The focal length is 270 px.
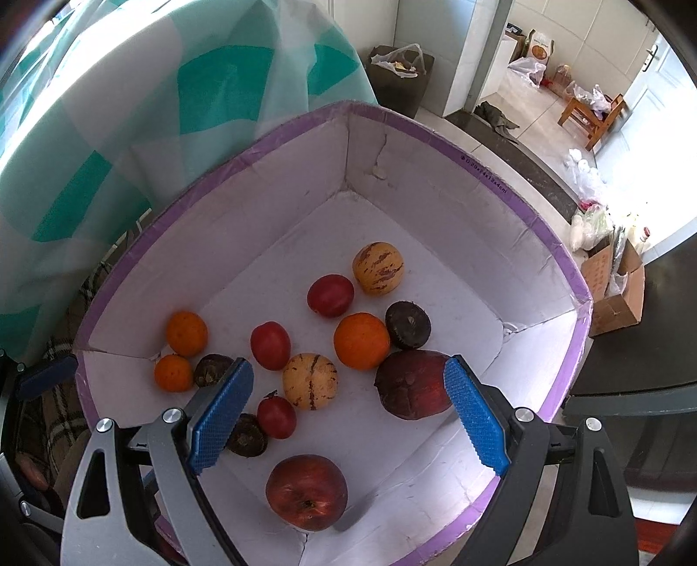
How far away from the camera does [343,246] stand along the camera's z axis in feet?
0.840

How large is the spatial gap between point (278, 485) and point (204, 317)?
16.6cm

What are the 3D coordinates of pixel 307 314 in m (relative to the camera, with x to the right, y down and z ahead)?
(-0.037, 0.023, 0.236)

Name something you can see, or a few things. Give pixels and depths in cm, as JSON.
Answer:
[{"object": "box", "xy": [436, 144], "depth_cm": 16.6}, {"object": "dark red fruit", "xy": [411, 383], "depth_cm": 17.2}]

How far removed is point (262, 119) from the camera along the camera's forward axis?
0.469 ft

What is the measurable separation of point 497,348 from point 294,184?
240mm

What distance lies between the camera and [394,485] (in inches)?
6.91

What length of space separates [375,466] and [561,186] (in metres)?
1.326

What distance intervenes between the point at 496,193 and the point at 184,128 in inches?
8.17

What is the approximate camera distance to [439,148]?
167mm

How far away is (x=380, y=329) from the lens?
19.8 cm

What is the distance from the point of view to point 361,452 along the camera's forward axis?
0.651ft

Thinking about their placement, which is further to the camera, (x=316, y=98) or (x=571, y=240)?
(x=571, y=240)

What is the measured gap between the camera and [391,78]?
27.22 inches

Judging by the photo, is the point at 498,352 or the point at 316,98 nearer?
the point at 316,98

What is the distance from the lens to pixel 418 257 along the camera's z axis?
0.832 ft

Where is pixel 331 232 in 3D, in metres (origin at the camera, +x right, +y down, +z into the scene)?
(-0.018, -0.056, 0.260)
